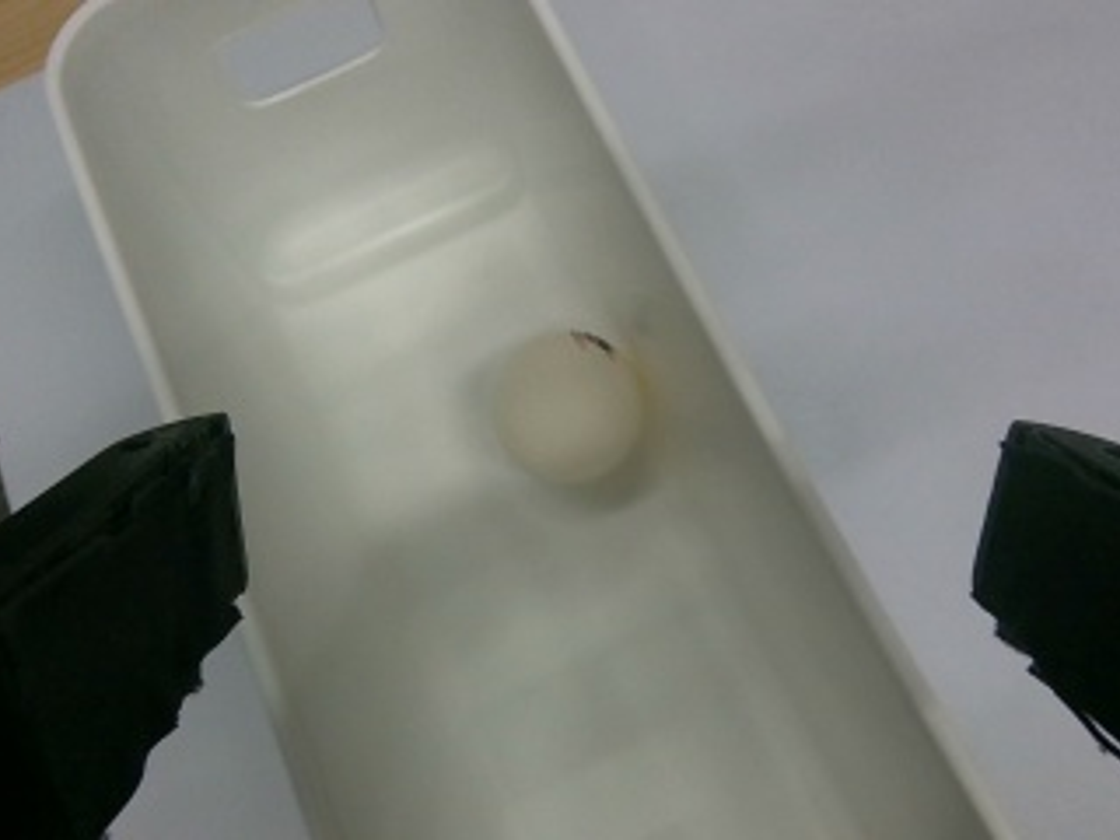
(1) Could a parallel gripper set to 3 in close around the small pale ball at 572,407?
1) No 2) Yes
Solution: 2
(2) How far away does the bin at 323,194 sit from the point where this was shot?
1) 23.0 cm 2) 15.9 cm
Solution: 1
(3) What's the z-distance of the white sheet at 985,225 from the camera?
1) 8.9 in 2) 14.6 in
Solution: 1
